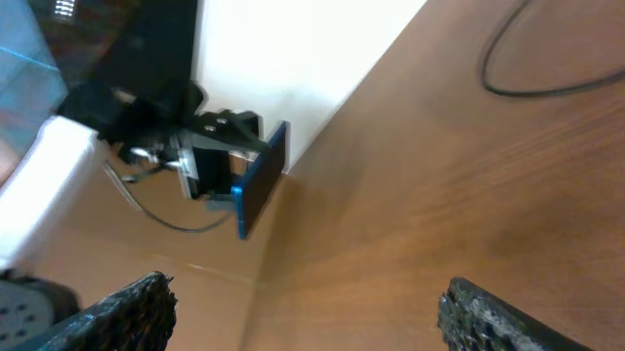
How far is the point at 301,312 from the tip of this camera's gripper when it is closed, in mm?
515

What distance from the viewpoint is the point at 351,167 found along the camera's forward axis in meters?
0.590

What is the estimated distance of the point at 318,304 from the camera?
505 mm

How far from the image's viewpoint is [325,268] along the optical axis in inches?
20.88

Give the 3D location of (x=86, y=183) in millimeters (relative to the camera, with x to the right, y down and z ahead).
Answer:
(-274, 11, 385)

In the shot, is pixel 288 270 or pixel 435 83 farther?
pixel 288 270

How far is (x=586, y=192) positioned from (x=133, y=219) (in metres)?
1.045

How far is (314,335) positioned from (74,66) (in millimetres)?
1109

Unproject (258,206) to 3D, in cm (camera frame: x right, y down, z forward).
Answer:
(-5.8, 3.6, 35.7)

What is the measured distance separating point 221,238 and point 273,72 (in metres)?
0.553

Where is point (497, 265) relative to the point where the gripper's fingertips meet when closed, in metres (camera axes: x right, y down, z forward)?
(0.141, 0.033, 0.140)

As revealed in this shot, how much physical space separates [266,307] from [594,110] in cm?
75.4

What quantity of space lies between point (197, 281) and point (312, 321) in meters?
0.559

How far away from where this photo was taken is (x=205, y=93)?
890 millimetres

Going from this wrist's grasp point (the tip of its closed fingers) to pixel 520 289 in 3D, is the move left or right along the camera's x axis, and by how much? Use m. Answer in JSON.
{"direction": "right", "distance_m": 0.143}

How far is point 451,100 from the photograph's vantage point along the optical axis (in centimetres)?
36.6

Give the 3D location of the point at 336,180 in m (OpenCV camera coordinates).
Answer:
(0.054, 0.013, 0.639)

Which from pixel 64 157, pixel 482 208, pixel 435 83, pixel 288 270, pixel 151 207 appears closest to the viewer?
pixel 482 208

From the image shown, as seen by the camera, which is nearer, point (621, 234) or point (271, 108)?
point (621, 234)

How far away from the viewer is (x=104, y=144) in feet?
1.286

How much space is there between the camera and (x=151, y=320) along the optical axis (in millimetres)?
84

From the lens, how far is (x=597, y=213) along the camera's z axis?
0.186m

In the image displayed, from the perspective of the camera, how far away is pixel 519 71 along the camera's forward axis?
28.4 centimetres

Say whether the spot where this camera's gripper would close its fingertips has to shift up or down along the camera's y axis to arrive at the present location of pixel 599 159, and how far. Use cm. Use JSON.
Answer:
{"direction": "up", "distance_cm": 4.4}

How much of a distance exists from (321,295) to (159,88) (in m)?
0.395

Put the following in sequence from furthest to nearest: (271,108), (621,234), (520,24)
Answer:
(271,108) → (520,24) → (621,234)

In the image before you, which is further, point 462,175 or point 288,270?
point 288,270
